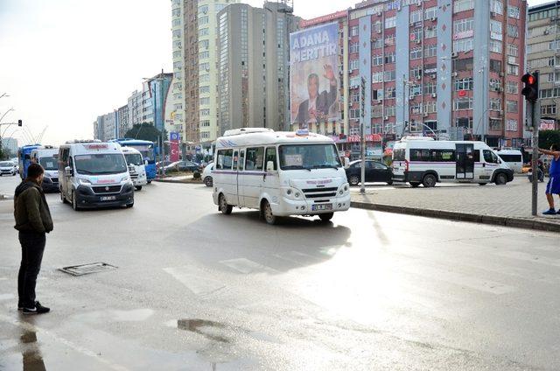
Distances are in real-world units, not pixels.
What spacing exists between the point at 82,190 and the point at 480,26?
215 ft

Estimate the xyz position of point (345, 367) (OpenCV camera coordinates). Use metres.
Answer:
(0.50, 1.39, 4.36)

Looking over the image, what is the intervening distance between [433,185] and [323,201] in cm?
1872

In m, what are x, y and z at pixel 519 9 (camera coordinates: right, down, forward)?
(31.45, -23.17, 75.38)

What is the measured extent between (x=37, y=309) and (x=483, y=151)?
28471mm

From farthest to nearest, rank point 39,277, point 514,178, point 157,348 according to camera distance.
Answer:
point 514,178 → point 39,277 → point 157,348

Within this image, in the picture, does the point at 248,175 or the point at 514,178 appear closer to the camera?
the point at 248,175

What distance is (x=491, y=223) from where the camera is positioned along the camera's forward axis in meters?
13.5

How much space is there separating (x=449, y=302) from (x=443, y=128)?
73.4 metres

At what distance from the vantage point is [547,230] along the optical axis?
1211 cm

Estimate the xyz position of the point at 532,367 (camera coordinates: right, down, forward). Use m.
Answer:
(1.89, 1.36, 4.29)

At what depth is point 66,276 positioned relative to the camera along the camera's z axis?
8.09 meters

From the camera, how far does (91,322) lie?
5.73 metres

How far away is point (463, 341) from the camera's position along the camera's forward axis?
4.94m

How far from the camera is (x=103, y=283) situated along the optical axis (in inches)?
296

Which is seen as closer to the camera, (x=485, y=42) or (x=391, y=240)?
(x=391, y=240)

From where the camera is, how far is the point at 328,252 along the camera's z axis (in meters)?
9.63

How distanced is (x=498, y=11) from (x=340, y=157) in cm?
6746

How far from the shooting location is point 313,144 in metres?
13.9

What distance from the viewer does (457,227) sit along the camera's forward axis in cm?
1299

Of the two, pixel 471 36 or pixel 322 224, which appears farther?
pixel 471 36

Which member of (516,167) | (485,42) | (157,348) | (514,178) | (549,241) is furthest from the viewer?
(485,42)

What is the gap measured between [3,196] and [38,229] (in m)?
22.5
